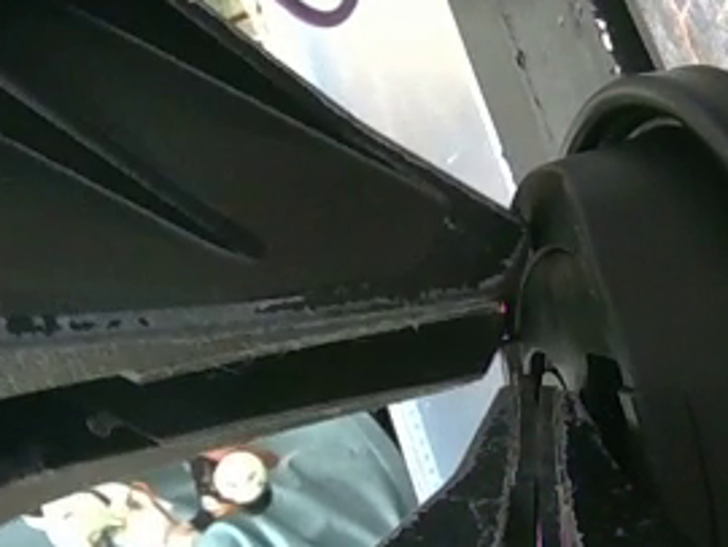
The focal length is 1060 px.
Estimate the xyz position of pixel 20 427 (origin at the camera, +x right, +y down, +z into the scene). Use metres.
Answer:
(-0.046, 0.021, 0.154)

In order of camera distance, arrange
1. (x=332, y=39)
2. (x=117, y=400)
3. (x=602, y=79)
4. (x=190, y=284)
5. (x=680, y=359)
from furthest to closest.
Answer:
1. (x=332, y=39)
2. (x=602, y=79)
3. (x=117, y=400)
4. (x=190, y=284)
5. (x=680, y=359)

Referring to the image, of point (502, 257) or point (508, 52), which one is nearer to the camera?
point (502, 257)

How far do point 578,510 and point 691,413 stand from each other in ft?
0.050

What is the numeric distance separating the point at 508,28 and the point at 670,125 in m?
0.296

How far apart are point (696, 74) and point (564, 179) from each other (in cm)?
2.0

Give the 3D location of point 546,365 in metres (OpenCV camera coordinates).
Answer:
(0.024, 0.012, 0.139)

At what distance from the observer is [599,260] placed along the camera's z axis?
110 mm

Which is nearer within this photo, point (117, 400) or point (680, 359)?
point (680, 359)

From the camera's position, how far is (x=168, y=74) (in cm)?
14.4

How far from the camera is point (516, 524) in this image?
95 millimetres

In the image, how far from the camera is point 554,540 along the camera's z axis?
0.313ft

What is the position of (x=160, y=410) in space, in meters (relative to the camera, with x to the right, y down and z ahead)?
(-0.028, 0.019, 0.155)

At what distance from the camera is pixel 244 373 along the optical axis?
6.17 inches

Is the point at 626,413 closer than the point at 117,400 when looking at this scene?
Yes

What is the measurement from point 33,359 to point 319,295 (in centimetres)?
3.3

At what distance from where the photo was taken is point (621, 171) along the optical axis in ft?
0.384

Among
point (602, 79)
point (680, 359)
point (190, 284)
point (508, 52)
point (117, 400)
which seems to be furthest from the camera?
point (508, 52)

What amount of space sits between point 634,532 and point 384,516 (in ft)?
3.249

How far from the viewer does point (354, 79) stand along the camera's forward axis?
2.301ft

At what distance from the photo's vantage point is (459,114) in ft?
1.633

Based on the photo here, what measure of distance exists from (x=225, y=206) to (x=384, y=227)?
2.0cm

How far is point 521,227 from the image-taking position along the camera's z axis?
0.458 ft
